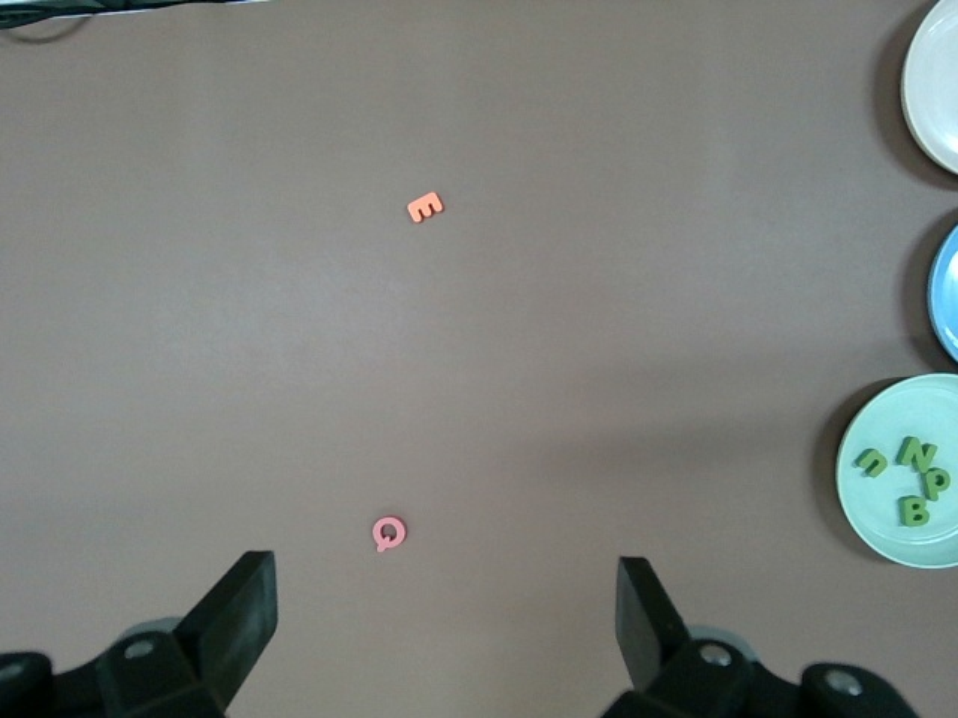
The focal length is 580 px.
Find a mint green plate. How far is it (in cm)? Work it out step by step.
Pixel: (916, 407)
Edges: (897, 383), (897, 561)
Apparent size = 561 − 383 = 178 px
Actual size ≈ 18.1 cm
Distance = focal length × actual size ÷ apparent size = 580 × 18.1 ÷ 178 = 59.0 cm
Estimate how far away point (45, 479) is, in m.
0.599
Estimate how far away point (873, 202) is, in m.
0.588
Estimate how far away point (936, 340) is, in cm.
59.5
